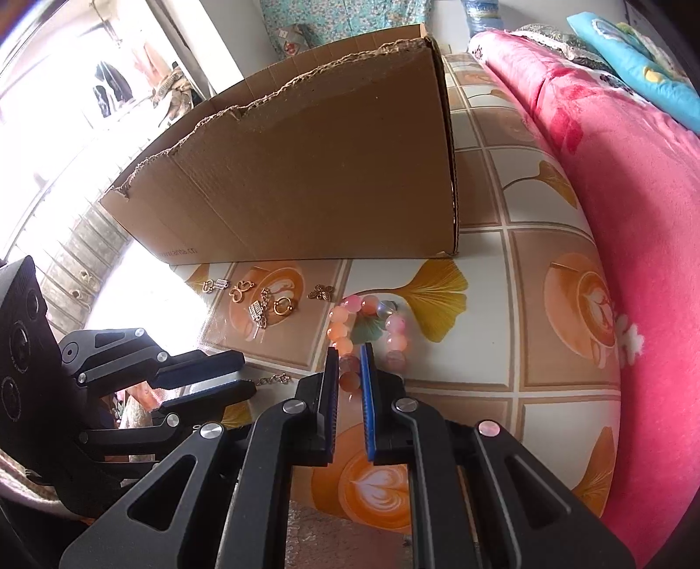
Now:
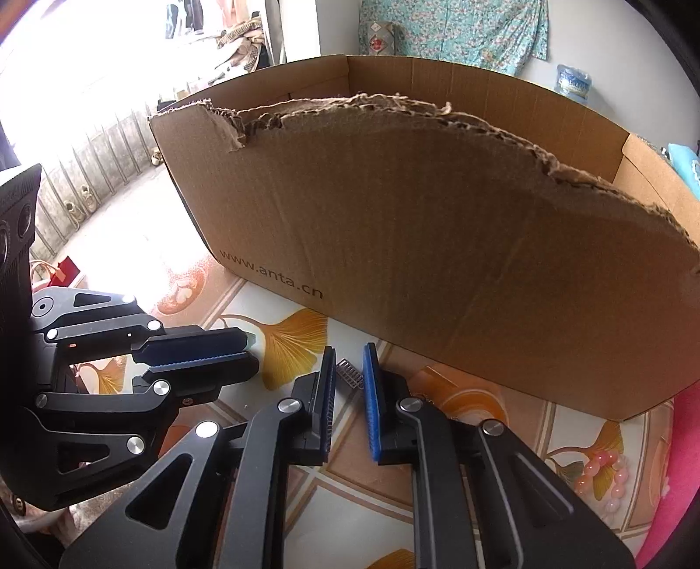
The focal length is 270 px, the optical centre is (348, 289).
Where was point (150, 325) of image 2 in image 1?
moved
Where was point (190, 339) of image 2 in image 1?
moved
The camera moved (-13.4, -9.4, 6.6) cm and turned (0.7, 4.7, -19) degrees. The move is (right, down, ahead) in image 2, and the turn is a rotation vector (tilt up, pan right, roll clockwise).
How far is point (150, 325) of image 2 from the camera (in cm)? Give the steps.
In image 1: it moved, so can't triangulate
Depth ~ 11.4 cm
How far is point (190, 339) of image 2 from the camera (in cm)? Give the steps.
In image 1: it moved, so can't triangulate
Depth ~ 11.9 cm
